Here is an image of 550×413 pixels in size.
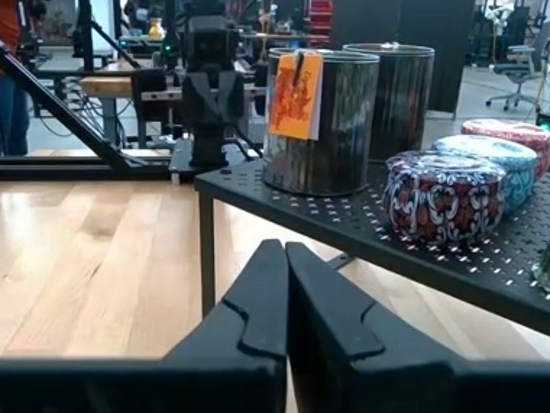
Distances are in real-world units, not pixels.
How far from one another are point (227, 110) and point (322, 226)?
305 mm

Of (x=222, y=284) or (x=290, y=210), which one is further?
(x=222, y=284)

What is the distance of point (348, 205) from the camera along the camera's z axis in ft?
1.059

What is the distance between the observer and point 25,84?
69.1 centimetres

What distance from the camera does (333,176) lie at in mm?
331

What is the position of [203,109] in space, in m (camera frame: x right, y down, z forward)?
(-0.089, -0.120, 0.570)

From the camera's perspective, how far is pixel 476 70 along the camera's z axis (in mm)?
3938

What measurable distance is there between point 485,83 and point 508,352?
3.940 m

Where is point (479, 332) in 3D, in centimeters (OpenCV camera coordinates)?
(17.6, 10.8, 41.9)

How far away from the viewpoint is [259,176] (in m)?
0.370

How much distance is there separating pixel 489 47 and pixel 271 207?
4.154m

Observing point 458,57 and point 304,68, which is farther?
point 458,57

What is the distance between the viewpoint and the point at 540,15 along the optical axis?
12.102 feet

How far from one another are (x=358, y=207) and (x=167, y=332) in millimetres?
195

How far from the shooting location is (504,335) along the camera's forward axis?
0.417m

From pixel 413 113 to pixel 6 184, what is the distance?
613 mm

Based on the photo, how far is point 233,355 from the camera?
0.194 ft

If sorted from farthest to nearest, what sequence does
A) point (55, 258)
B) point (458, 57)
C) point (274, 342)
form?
point (458, 57)
point (55, 258)
point (274, 342)

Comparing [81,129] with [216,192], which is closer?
[216,192]

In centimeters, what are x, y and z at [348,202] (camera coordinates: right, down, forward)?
(5.0, -0.3, 32.8)

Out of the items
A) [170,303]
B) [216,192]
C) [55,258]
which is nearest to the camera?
[216,192]

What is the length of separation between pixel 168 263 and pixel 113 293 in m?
0.074

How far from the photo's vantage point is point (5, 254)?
501mm
